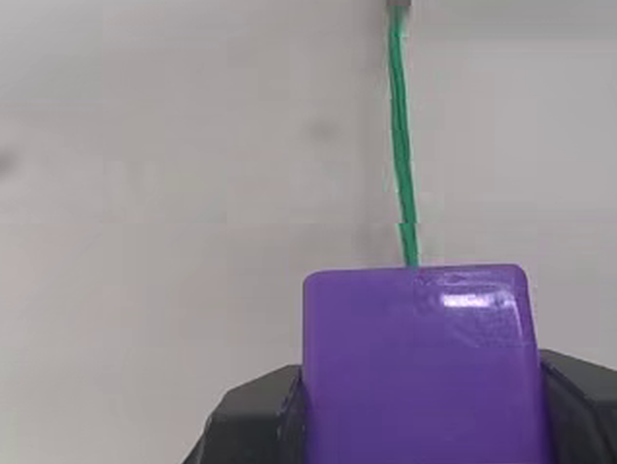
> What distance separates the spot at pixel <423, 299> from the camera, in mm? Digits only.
92
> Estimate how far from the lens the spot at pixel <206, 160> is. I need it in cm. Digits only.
15.5
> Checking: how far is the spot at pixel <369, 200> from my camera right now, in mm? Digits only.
146
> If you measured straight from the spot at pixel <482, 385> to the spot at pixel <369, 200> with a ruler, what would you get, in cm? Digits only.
6.5
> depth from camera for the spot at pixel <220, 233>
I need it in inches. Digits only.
5.7
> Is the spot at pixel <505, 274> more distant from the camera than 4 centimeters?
yep
